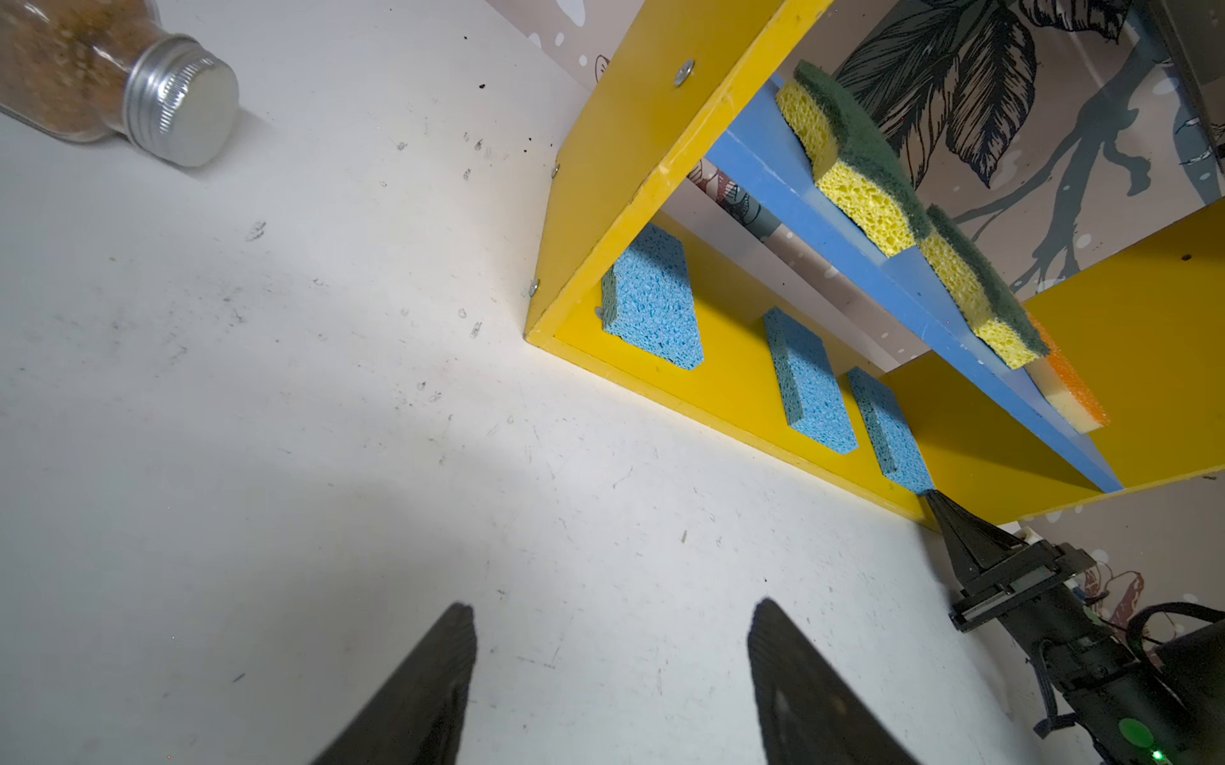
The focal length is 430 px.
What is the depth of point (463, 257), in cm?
24.9
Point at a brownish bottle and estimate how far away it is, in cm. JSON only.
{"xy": [99, 75], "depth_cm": 14.4}
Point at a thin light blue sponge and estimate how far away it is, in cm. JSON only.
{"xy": [895, 447], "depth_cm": 42.4}
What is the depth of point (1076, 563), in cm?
33.8
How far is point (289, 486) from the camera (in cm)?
15.1
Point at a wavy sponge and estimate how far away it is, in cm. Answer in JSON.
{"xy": [861, 179], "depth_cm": 19.7}
